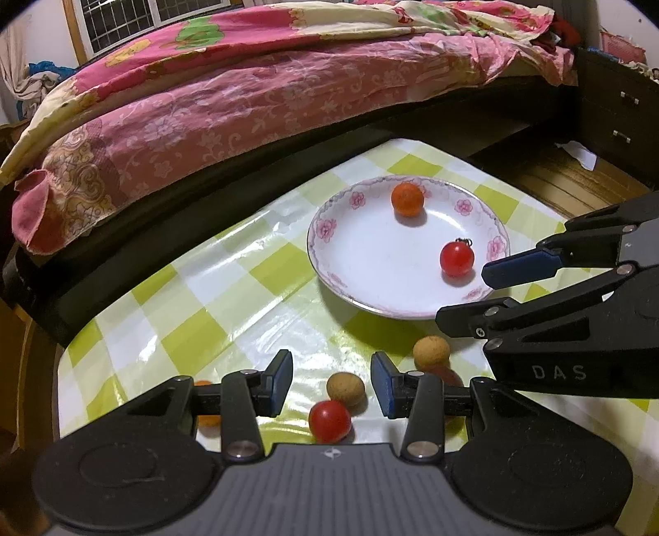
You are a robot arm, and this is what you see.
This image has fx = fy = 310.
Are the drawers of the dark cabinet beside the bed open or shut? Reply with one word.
Shut

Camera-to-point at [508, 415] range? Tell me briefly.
Around 0.075 meters.

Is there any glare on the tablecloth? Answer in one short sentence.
Yes, bright reflections show on its shiny surface.

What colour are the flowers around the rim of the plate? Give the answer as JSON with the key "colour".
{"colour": "pink"}

